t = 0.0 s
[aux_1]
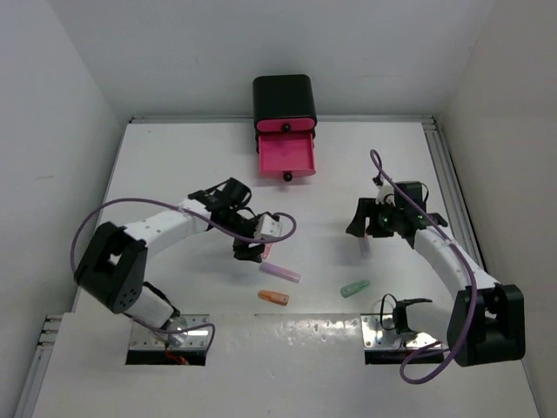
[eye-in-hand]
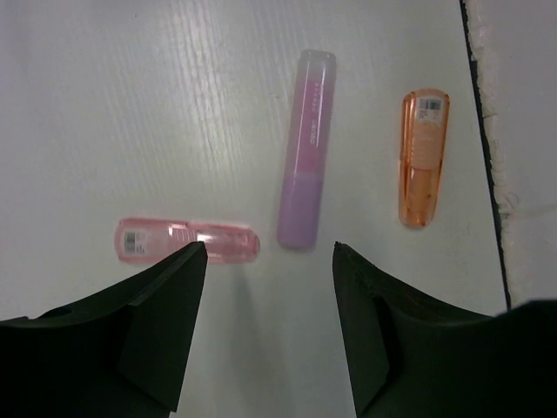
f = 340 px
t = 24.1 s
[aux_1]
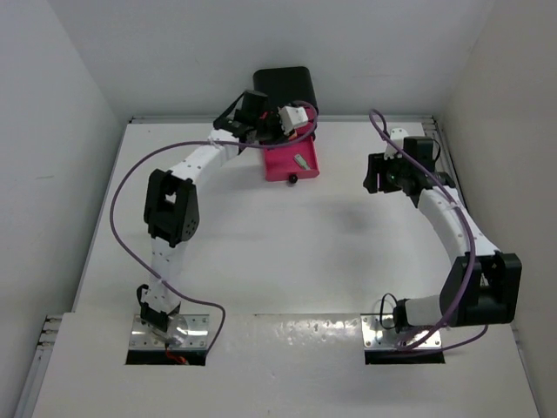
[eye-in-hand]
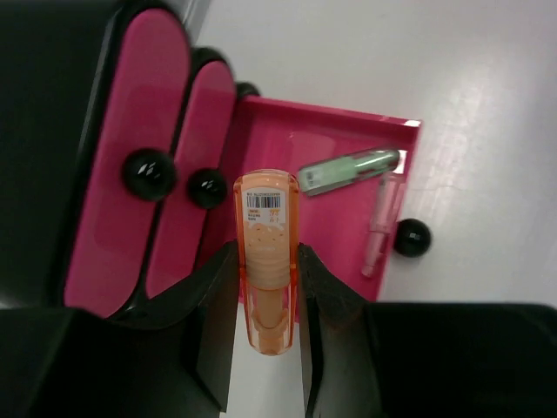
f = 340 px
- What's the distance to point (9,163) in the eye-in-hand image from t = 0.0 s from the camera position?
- 20.6 centimetres.
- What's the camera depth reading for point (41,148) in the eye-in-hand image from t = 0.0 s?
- 20.6 centimetres.
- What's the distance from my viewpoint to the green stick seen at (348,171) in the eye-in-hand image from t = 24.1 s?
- 27.9 centimetres.
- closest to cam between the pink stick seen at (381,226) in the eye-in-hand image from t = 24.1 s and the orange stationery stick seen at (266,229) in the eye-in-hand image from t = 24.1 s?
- The orange stationery stick.
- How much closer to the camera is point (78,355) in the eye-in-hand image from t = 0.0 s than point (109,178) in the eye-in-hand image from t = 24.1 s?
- 11.7 centimetres.
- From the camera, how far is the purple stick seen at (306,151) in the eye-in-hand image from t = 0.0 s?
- 20.5 centimetres.
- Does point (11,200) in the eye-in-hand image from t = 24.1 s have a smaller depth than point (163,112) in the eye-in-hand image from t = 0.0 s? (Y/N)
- Y.
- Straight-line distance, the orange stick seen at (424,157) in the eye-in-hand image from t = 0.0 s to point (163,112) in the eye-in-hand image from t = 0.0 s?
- 16.2 centimetres.
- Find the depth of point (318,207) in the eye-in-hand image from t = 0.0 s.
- 21.0 centimetres.
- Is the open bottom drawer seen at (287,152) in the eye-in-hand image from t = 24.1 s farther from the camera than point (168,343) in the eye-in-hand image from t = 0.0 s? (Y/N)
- Y.
